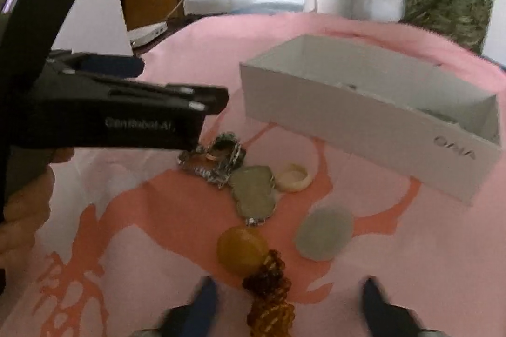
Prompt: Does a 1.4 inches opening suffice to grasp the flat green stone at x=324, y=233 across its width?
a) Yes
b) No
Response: a

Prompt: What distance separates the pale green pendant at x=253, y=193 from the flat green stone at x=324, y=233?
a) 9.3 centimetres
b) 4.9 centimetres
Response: b

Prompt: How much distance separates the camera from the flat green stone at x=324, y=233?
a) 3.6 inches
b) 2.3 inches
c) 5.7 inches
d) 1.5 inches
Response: c

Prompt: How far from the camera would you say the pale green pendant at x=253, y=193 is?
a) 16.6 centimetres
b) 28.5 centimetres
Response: a

